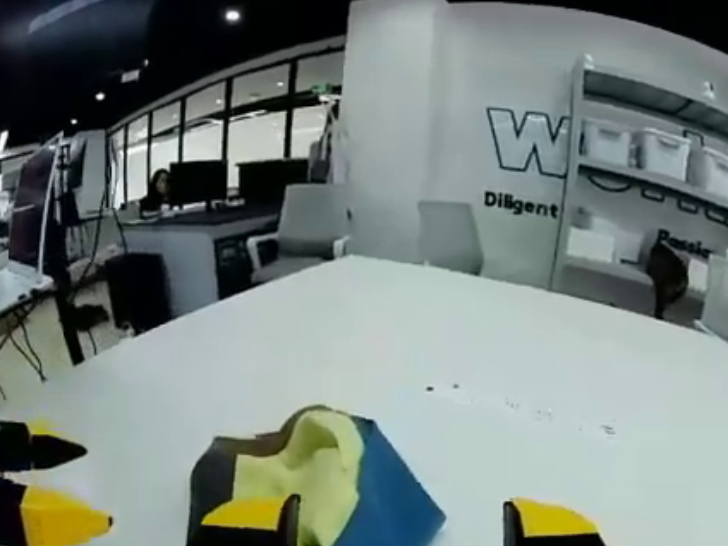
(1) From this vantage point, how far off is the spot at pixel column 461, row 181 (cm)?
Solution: 250.2 centimetres
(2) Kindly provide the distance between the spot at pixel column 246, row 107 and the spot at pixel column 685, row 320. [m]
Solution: 4.531 metres
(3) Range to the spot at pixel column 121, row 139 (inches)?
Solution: 203.7 inches
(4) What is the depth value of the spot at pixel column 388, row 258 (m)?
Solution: 2.552 metres
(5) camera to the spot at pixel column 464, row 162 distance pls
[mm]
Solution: 2462 millimetres
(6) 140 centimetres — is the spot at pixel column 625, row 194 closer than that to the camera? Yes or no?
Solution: No
